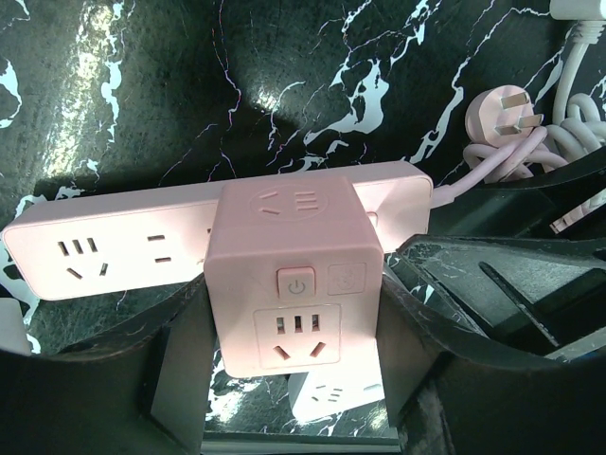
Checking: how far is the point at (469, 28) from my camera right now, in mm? 203mm
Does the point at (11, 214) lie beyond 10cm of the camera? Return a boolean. true
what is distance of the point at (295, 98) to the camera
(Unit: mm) 195mm
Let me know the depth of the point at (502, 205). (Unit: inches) 8.0in
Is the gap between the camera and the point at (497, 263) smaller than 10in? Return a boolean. true
